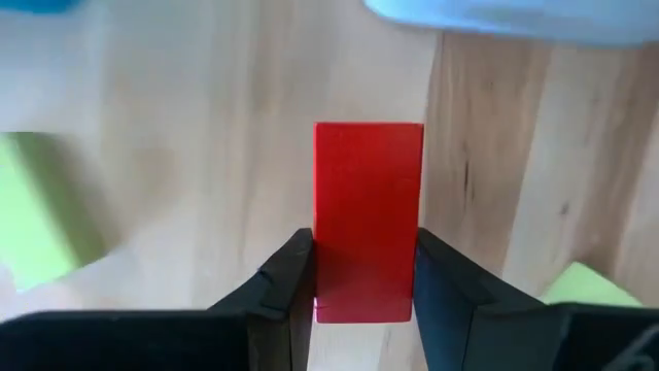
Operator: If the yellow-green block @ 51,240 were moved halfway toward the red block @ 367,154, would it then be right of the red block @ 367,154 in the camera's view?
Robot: no
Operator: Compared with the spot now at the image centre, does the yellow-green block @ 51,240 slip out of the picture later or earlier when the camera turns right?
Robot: earlier
